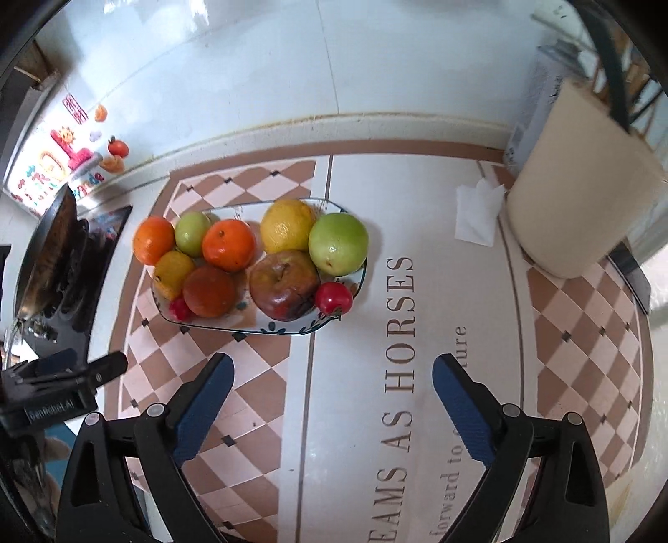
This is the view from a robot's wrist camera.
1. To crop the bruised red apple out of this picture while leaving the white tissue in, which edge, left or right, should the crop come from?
left
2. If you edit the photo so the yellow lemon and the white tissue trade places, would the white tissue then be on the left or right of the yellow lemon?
left
